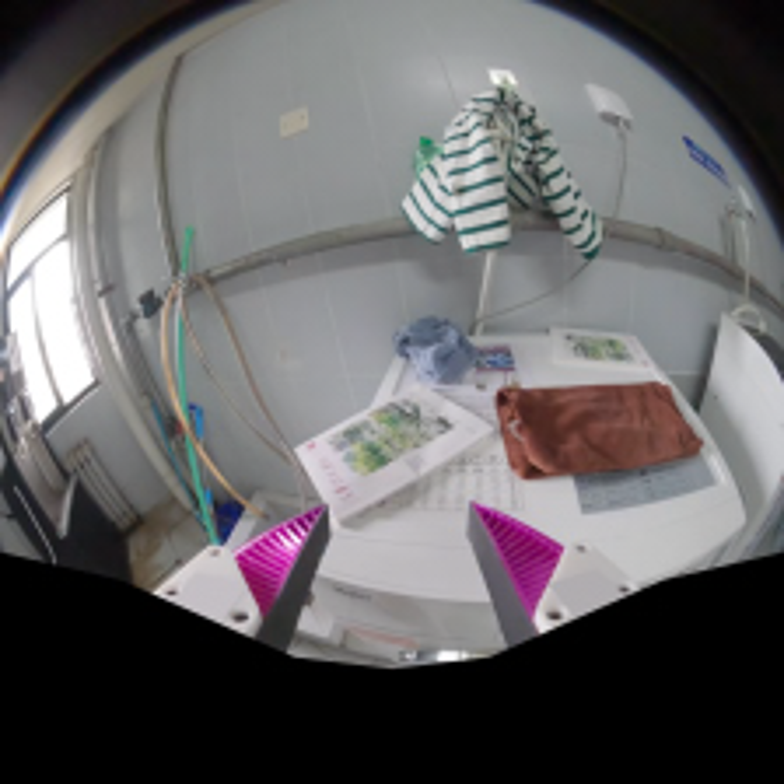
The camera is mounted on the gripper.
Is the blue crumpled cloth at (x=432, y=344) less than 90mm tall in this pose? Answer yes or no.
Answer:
yes
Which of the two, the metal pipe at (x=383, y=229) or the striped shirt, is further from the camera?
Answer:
the metal pipe
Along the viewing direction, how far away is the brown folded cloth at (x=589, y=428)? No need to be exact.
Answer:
roughly 342mm
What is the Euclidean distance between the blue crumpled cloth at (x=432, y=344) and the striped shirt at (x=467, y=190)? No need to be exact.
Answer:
roughly 311mm
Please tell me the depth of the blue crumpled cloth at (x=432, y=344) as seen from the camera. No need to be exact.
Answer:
roughly 610mm
